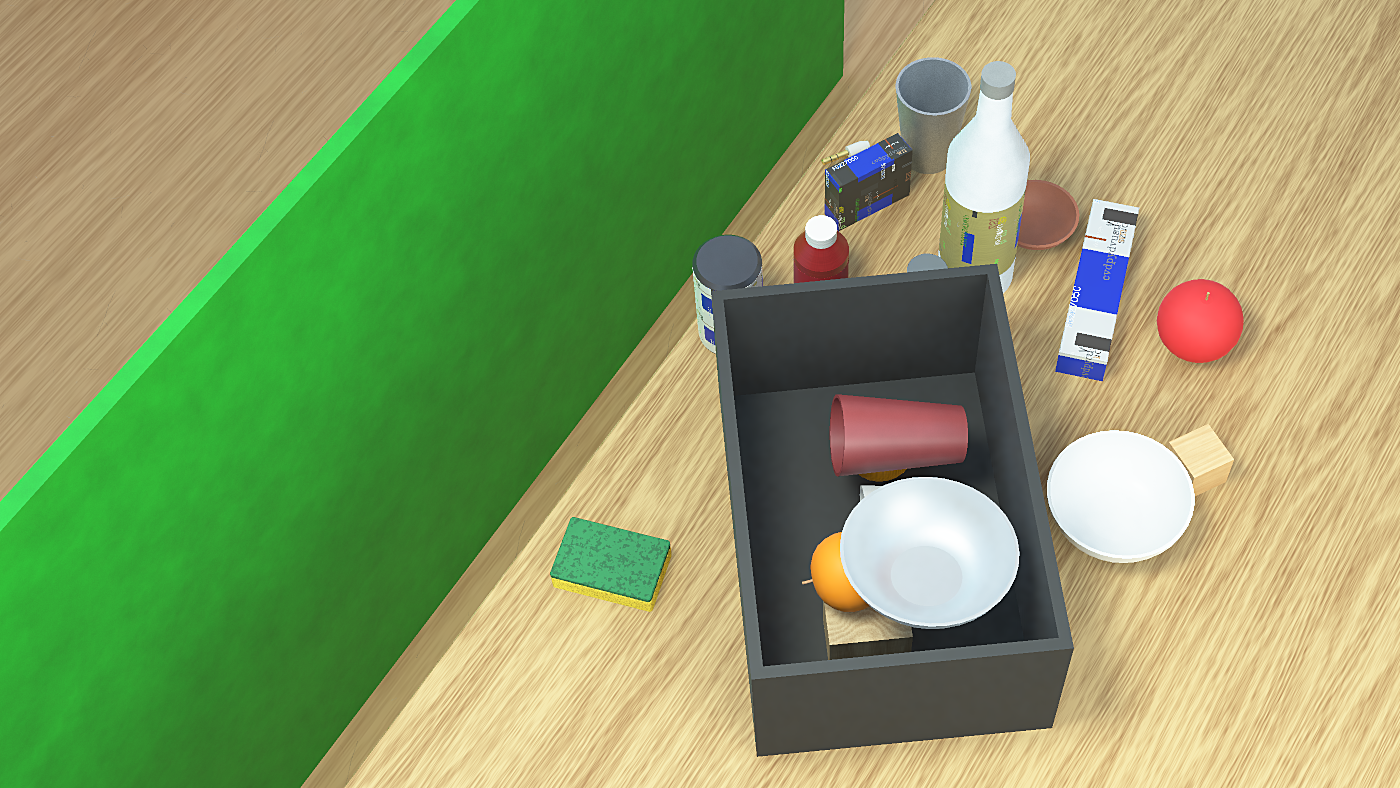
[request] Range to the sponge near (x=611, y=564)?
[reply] 5.9 feet
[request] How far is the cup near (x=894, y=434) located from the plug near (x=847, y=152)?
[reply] 1.4 feet
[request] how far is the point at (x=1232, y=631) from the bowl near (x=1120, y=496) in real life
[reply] 0.5 feet
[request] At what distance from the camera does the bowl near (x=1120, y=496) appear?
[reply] 6.0 feet
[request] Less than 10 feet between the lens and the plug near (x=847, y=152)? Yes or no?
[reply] yes
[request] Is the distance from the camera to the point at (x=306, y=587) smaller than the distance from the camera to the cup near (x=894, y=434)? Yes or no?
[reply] no
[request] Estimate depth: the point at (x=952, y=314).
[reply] 5.9 feet
